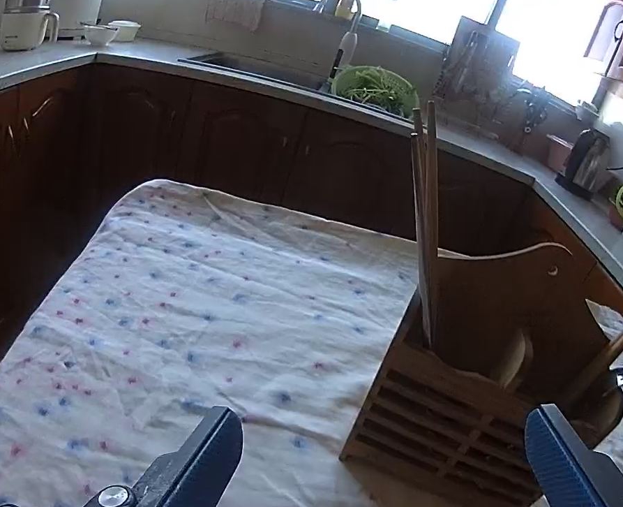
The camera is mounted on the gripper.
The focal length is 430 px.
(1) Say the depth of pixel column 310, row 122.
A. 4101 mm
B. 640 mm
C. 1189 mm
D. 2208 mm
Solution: C
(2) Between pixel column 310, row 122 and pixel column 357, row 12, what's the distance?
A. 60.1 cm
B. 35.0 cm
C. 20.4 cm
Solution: A
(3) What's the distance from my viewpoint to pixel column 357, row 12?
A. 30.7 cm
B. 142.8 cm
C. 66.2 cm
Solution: B
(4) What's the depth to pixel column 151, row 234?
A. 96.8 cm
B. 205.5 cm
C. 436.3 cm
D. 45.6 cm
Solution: D
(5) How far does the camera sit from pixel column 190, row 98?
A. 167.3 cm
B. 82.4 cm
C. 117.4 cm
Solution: C
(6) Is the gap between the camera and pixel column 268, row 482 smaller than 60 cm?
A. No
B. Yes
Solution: B
